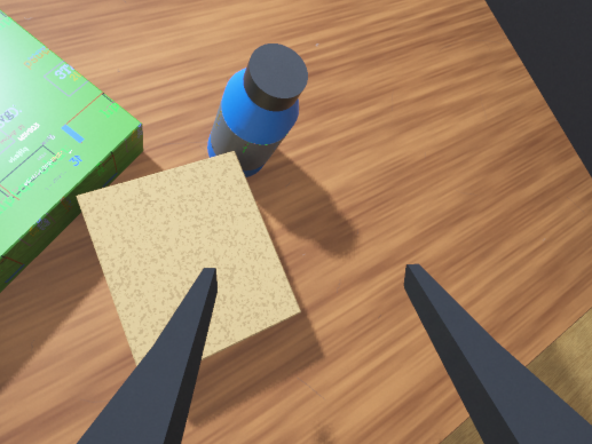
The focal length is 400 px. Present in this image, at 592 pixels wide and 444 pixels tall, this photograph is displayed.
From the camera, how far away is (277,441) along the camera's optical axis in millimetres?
245

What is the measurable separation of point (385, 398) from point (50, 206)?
237mm

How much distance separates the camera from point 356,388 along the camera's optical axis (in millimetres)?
269

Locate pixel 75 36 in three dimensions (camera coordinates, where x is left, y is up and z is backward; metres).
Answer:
(0.148, 0.125, -0.257)

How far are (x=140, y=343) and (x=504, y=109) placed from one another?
370mm

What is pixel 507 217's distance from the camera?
351mm

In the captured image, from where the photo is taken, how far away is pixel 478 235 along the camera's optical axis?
335 mm

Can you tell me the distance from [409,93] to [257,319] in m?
0.242

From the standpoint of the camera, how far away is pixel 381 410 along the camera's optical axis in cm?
27.2

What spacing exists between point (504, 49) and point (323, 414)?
0.379 m

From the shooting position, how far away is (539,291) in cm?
34.3

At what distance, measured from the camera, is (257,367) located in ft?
0.821

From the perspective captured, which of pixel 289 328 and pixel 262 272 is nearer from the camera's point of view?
pixel 262 272

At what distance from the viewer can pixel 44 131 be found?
20.0cm

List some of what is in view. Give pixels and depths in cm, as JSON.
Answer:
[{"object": "bottle", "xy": [259, 106], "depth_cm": 19.8}, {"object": "box", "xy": [183, 238], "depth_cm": 20.9}]

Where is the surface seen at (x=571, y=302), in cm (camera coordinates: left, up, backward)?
(-23.5, -6.9, -35.3)
